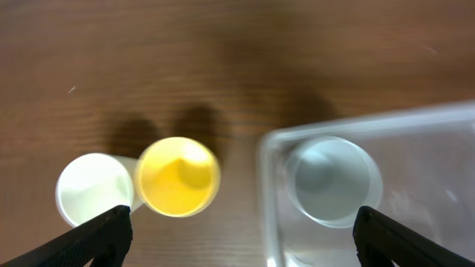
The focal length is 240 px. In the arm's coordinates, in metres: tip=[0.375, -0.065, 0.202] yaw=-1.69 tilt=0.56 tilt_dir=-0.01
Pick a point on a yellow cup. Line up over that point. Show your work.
Yellow cup: pixel (177, 174)
Going straight down, the gripper lands at: (250, 178)
Error right in the picture ≈ -0.092 m
Error up in the picture ≈ 0.003 m
Picture right, in the arm's axes = (cos(yaw), sin(yaw)) = (cos(-1.69), sin(-1.69)) = (-0.119, -0.993)
Picture up, in the arm's axes = (-sin(yaw), cos(yaw)) = (0.993, -0.119)
Move = error right · picture right + error up · picture up = -0.092 · (-0.119, -0.993) + 0.003 · (0.993, -0.119) = (0.014, 0.091) m
Target = tip + move = (0.375, -0.065) + (0.014, 0.091) = (0.389, 0.026) m
Distance to move = √(0.014² + 0.091²) = 0.092 m
Lined up before moving (within 0.02 m)? 0.092 ≥ 0.02, so no
